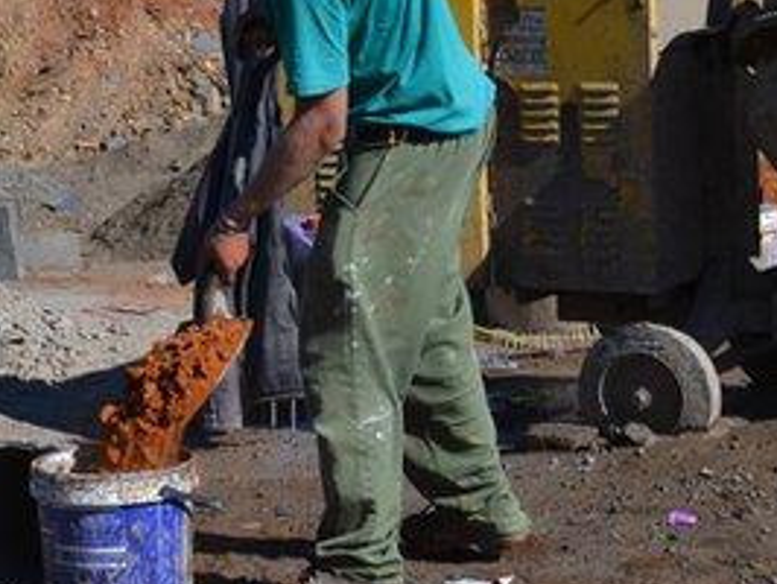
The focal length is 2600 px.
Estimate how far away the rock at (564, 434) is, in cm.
726.6
